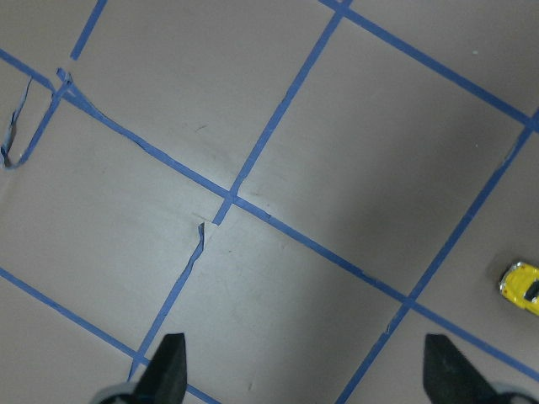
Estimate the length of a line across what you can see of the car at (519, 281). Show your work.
Physical span ≈ 4.9 cm
Endpoints: (519, 261), (519, 306)
Apparent span = 306 - 261 = 45 px
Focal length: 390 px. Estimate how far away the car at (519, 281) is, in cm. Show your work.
Depth = focal length × physical span / apparent span = 390 × 4.9 / 45 = 42.5 cm
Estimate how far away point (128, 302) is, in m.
0.487
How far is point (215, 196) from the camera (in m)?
0.461
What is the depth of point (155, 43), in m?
0.446
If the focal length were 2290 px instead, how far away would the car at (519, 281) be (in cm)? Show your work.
Depth = focal length × physical span / apparent span = 2290 × 4.9 / 45 = 249.4 cm
